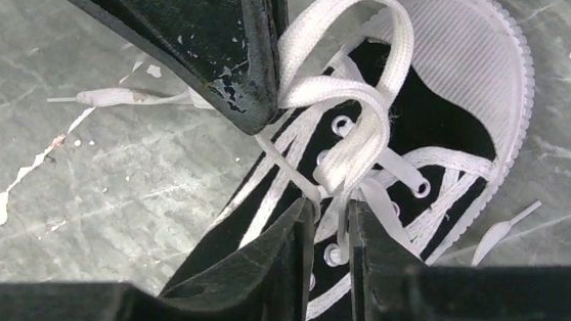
**Question:** Were the sneaker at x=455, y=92 dragged directly away from the gripper, would it drift right or left in this view?
**Answer:** right

**Question:** In the camera image, does the sneaker fail to be on the gripper's right?
**Answer:** no

